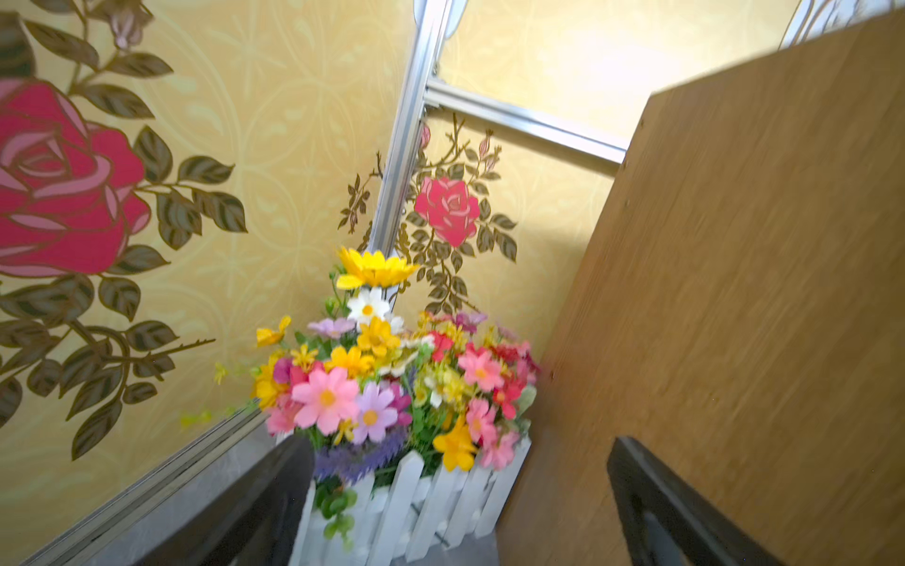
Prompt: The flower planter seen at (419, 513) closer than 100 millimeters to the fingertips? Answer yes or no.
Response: No

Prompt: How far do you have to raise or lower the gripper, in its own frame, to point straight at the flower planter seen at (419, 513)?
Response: 203 millimeters down

